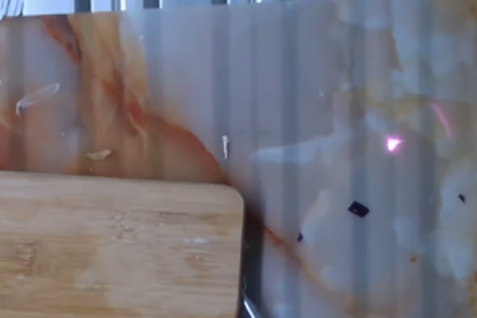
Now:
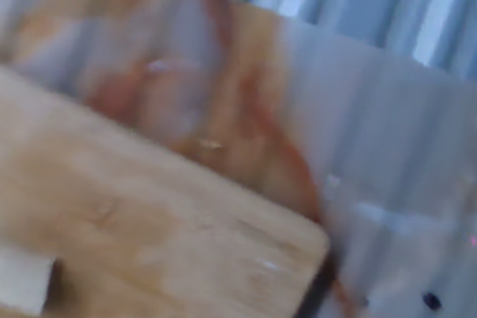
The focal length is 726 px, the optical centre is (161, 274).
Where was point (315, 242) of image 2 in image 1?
[231, 203]
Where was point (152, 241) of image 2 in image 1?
[83, 264]
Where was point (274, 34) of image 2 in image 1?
[119, 32]
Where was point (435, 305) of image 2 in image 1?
[364, 212]
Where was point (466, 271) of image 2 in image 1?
[379, 170]
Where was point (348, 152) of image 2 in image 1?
[227, 108]
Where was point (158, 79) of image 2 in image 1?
[29, 116]
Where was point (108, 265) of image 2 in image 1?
[53, 304]
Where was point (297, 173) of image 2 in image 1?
[189, 147]
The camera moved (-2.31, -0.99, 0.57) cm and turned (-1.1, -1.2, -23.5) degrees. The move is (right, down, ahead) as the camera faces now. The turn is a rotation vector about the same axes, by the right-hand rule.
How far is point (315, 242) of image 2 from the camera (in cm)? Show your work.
In image 1: (231, 203)
Lens distortion: small
Corrected for the turn = (231, 203) rotated by (1.1, 1.2, 23.5) degrees = (272, 226)
Disparity in x = 272 - 315 = -43 px
Pixels from centre = 272 - 161 = 111 px
Depth = (focal length * move right - pixels from centre * move ahead) / disparity = (726 * (-2.31) - 111 * 0.57) / (-43) = (-1677.06 - 63.27) / (-43) = -1740.33 / (-43) = 40.5 cm
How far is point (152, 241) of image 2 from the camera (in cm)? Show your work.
In image 1: (83, 264)
Lens distortion: small
Corrected for the turn = (83, 264) rotated by (1.1, 1.2, 23.5) degrees = (111, 223)
Disparity in x = 111 - 152 = -41 px
Pixels from centre = 111 - 161 = -50 px
Depth = (focal length * move right - pixels from centre * move ahead) / disparity = (726 * (-2.31) - (-50) * 0.57) / (-41) = (-1677.06 - (-28.5)) / (-41) = -1648.56 / (-41) = 40.2 cm
